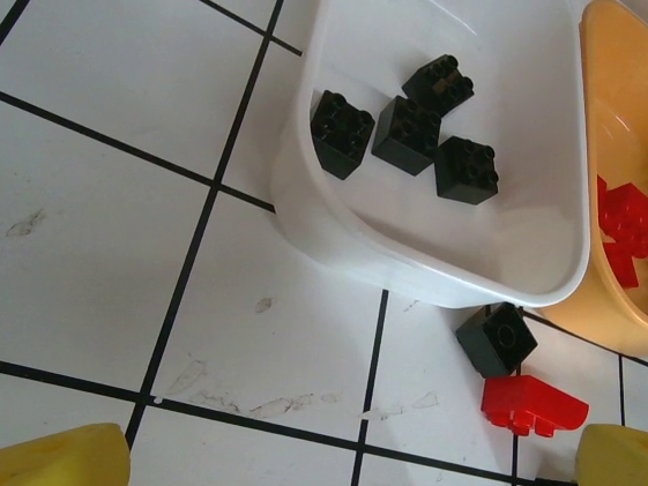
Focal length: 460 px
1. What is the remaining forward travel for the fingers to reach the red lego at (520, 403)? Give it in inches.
about 4.4 in
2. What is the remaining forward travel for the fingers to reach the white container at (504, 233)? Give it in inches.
about 7.6 in
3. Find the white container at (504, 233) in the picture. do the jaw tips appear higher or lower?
lower
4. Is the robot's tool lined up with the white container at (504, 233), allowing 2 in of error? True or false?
false
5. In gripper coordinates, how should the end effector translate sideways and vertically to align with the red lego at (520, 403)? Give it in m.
0.088 m right; 0.087 m down
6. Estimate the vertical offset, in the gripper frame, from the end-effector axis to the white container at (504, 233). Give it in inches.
1.0 in down
